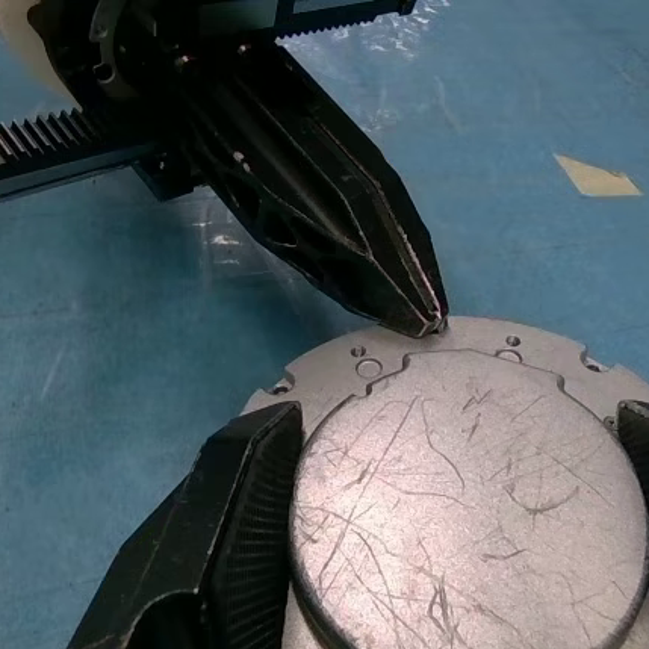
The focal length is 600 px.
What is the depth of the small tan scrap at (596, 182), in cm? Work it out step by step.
Physical size ≈ 3.0 cm
Edge pixels: (564, 172), (638, 195)
Size in the image = sqrt((638 - 564)^2 + (195 - 172)^2) = 77 px
Distance from the camera = focal length * physical size / size in the image = 600 * 3.0 / 77 = 23.4 cm
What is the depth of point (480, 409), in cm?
9.9
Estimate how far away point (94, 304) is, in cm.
17.1
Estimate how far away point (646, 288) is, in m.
0.197
